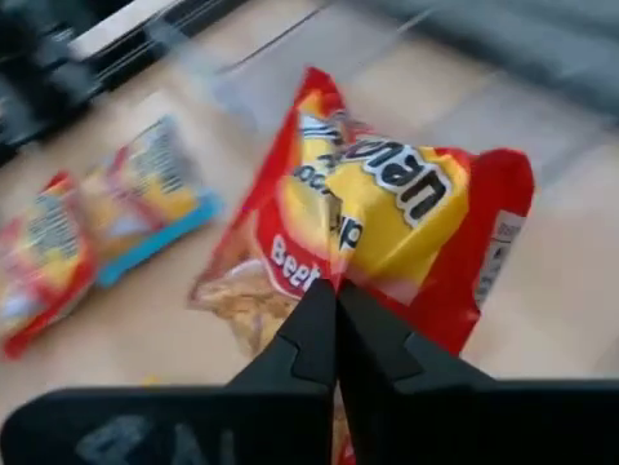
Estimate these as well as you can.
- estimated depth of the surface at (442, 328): 12.3 centimetres
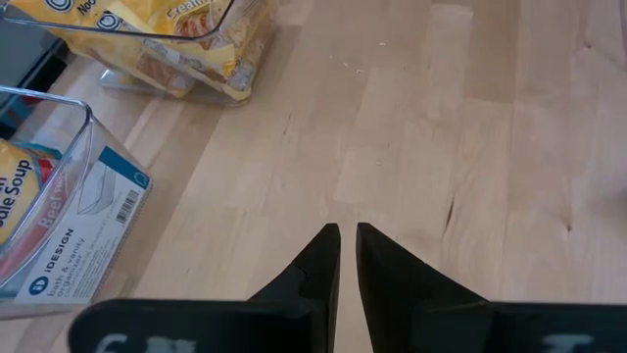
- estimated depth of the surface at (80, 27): 28.9 centimetres
